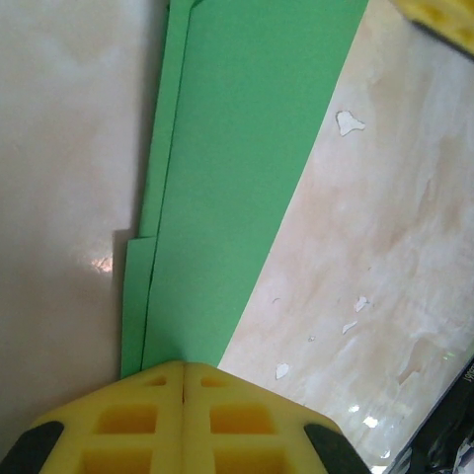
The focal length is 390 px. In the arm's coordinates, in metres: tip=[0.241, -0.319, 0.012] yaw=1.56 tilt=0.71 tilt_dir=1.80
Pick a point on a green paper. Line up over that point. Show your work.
Green paper: at (252, 66)
Spot straight below the gripper: (178, 379)
Offset right in the picture ≈ 0.015 m
Offset up in the picture ≈ 0.071 m
Picture right, in the arm's axes = (cos(yaw), sin(yaw)) = (cos(1.56), sin(1.56)) = (0.011, 1.000)
Picture up, in the arm's axes = (-sin(yaw), cos(yaw)) = (-1.000, 0.011)
Move = offset right × picture right + offset up × picture up = 0.015 × (0.011, 1.000) + 0.071 × (-1.000, 0.011) = (-0.071, 0.016) m
Target = tip + move = (0.241, -0.319) + (-0.071, 0.016) = (0.170, -0.303) m
Distance to move = √((-0.071)² + 0.016²) = 0.073 m
Lined up before moving (within 0.02 m)? 0.073 ≥ 0.02, so no
